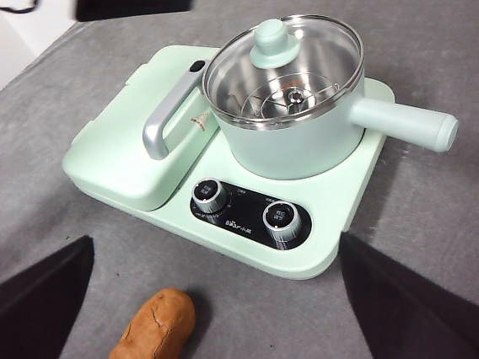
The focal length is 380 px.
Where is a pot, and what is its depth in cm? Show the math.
Pixel: (282, 87)
Endpoints: (312, 15), (340, 162)
Size in pixels = √((340 - 312)² + (162 - 15)²) = 150 px
Real size ≈ 15.2 cm
Distance = focal length · real size / size in pixels = 380 · 15.2 / 150 = 38.5 cm
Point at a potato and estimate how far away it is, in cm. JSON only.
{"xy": [155, 334], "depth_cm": 34.2}
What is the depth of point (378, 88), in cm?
44.1
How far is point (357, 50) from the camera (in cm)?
35.2
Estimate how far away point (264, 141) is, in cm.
35.1
